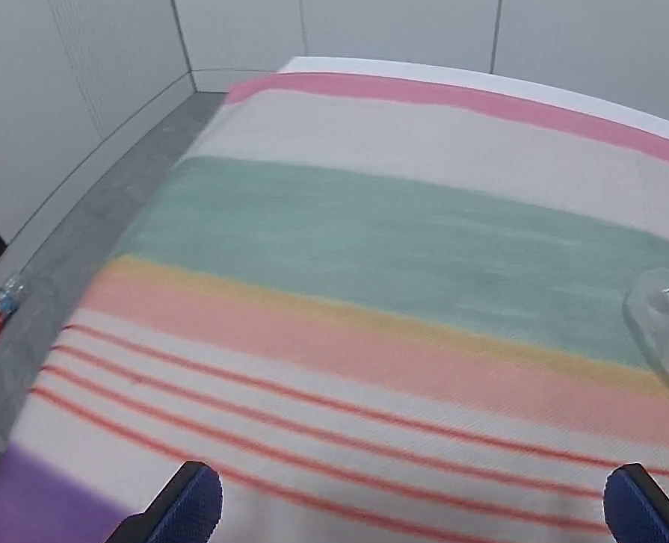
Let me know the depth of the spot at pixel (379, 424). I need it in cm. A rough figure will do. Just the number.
16
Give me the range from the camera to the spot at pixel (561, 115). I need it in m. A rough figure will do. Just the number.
0.28
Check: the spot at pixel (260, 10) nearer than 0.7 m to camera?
no
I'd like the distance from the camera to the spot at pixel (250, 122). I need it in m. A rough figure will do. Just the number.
0.30
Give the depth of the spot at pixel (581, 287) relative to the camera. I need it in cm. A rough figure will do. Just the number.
18
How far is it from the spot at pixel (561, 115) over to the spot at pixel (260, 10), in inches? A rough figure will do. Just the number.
41
